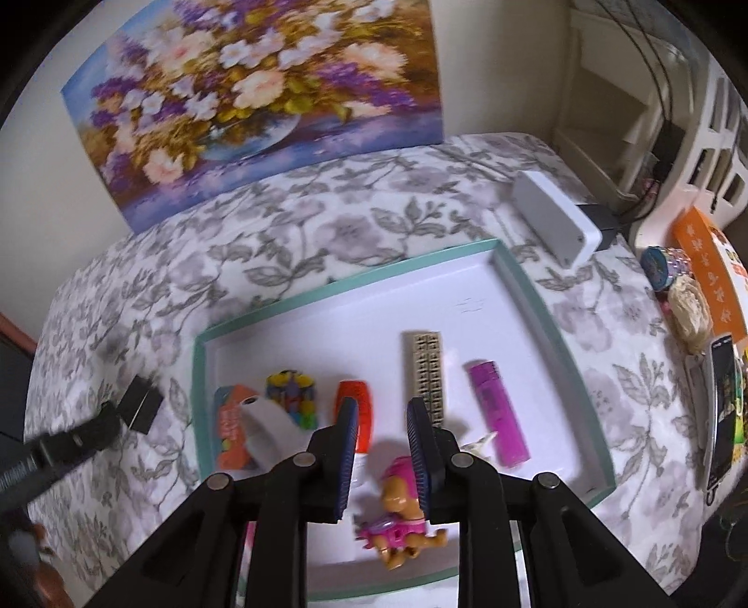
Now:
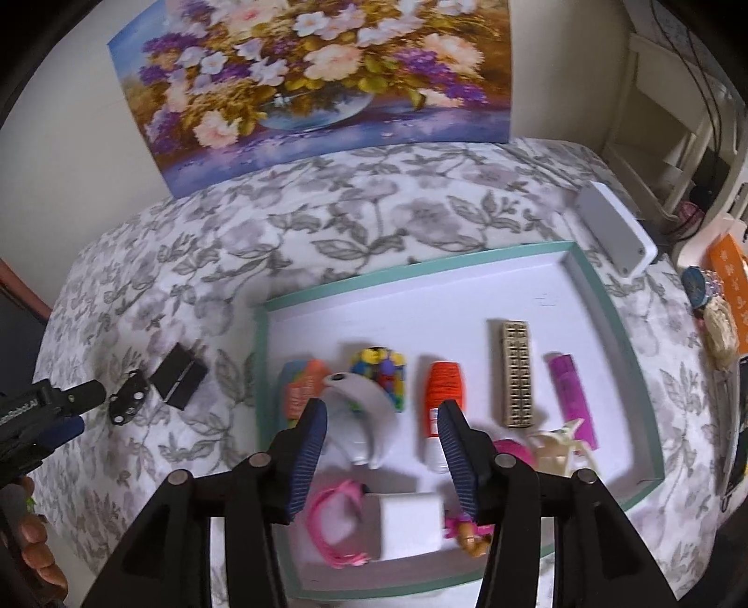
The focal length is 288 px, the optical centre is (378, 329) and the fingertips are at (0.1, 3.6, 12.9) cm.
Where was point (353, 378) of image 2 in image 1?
[261, 401]
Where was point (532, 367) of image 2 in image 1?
[444, 379]
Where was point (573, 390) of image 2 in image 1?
[496, 398]
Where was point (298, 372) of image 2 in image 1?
[226, 396]
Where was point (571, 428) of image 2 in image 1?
[484, 442]
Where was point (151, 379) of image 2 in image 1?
[118, 408]
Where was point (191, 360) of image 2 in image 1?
[148, 389]
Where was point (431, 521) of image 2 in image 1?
[346, 533]
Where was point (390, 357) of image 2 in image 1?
[294, 379]
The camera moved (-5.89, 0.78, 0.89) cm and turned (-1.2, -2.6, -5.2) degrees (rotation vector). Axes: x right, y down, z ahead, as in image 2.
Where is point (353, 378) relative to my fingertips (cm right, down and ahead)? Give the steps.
Match in image 1: (261, 401)
Lens distortion: too large to triangulate
Depth ≈ 17.2 cm
Right of the camera = (x − centre x) × depth / focal length = (353 − 378) × 17.2 / 288 = -1.5 cm
Down from the camera = (y − centre y) × depth / focal length = (378 − 329) × 17.2 / 288 = 2.9 cm
From the fingertips = (right, down, depth) − fingertips = (-1.5, 2.9, 17.2) − (0.1, 3.6, 12.9) = (-1.6, -0.7, 4.3) cm
Between the fingers? no
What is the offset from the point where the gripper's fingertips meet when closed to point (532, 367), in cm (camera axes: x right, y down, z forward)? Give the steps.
Match in image 1: (444, 379)
Lens distortion: too large to triangulate
Depth ≈ 18.5 cm
Right of the camera ≈ 11.1 cm
Down from the camera ≈ 2.7 cm
From the fingertips = (right, down, depth) − fingertips = (11.1, 2.7, 18.5) − (0.1, 3.6, 12.9) = (11.0, -0.9, 5.6) cm
Between the fingers? no
